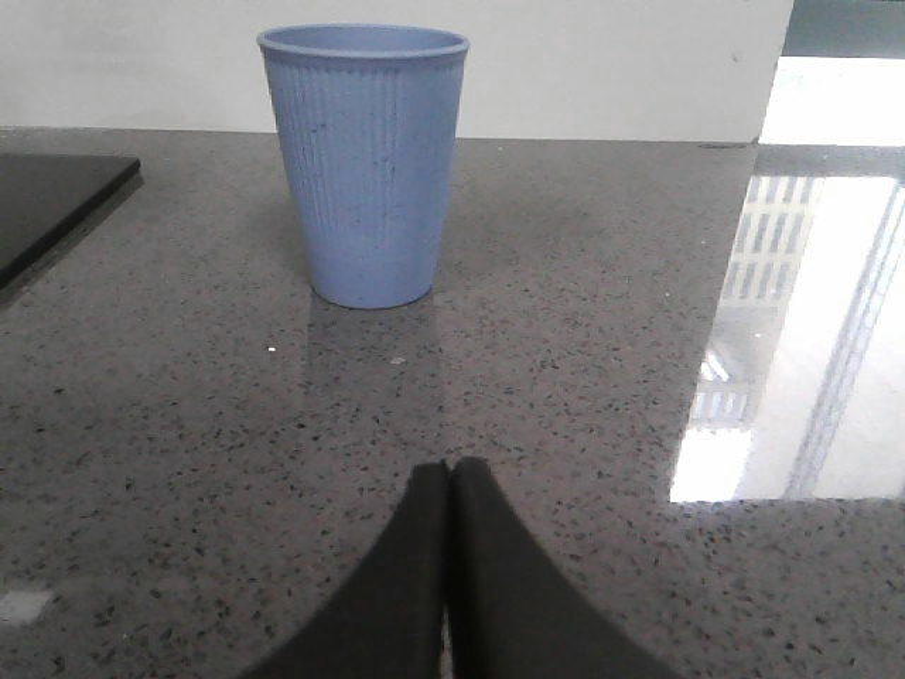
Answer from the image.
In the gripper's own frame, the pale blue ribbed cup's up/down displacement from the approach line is 0.06m up.
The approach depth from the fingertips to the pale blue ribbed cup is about 0.16m.
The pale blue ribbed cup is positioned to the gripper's left.
